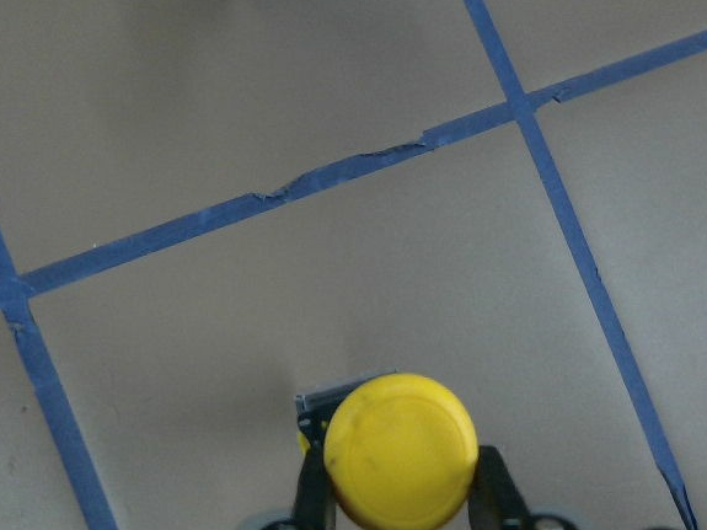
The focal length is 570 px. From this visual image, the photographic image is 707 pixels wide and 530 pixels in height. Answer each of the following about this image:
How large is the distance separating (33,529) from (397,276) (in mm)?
178

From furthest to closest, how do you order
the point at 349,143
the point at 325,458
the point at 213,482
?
the point at 349,143, the point at 213,482, the point at 325,458

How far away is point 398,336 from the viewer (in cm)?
25.4

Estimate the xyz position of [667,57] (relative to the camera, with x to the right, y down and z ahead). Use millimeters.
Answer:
(160, -106, 292)

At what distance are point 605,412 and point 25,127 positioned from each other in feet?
0.932

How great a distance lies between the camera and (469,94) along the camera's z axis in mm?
270

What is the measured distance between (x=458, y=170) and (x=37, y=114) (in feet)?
0.593

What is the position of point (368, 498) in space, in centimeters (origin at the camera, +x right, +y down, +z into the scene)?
(0.4, 5.9, 14.3)

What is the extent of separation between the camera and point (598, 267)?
0.274m

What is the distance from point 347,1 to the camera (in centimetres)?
26.4

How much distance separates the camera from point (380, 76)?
0.263 meters

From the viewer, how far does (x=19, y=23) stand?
0.776 ft

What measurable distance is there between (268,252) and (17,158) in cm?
10.7

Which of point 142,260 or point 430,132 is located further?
point 430,132

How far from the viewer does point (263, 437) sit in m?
0.239

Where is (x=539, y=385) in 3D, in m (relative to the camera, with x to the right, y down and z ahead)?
(0.086, 0.056, 0.264)

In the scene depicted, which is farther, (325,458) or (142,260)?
(142,260)

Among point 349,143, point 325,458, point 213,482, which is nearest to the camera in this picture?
point 325,458

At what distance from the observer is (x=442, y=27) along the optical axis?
271 millimetres

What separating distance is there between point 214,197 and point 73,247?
0.196 ft

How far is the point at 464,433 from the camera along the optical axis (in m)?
0.147

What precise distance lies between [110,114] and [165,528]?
171mm

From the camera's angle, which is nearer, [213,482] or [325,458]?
[325,458]
